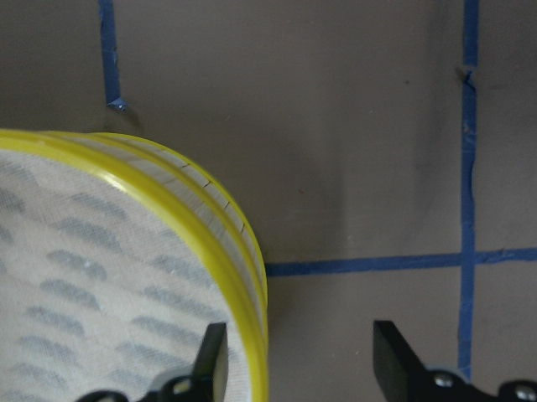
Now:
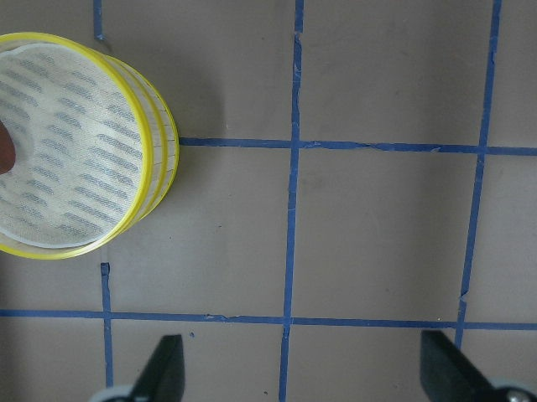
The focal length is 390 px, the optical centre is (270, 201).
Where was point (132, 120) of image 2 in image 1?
[206, 284]
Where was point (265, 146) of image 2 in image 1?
[417, 267]
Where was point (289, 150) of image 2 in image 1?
[457, 269]
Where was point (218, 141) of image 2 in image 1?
[334, 265]
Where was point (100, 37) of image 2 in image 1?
[117, 104]
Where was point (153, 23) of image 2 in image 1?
[211, 70]
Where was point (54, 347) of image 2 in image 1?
out of view
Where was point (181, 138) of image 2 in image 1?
[270, 265]
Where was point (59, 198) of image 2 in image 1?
out of view
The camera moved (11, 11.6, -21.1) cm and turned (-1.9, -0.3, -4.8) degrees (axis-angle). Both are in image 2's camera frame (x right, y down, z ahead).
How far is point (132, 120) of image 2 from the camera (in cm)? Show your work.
Match in image 1: (206, 284)
Lens distortion: small
With the camera's turn undone = (206, 284) rotated by (1.9, 0.3, 4.8) degrees = (202, 265)
Shift in y = 265 - 120 = 145 px
Pixels from centre = 265 - 201 = 64 px
Depth = (focal length * move down - pixels from centre * move ahead) / shift = (390 * 11.6 - 64 * (-21.1)) / 145 = (4524 - (-1350.4)) / 145 = 5874.4 / 145 = 40.5 cm
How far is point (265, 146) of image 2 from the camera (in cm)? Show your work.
Match in image 1: (417, 267)
Lens distortion: small
With the camera's turn undone = (417, 267) rotated by (1.9, 0.3, 4.8) degrees = (413, 266)
Shift in x = 413 - 265 = 148 px
Pixels from centre = 413 - 270 = 143 px
Depth = (focal length * move right - pixels from centre * move ahead) / shift = (390 * 11 - 143 * (-21.1)) / 148 = (4290 - (-3017.3)) / 148 = 7307.3 / 148 = 49.4 cm
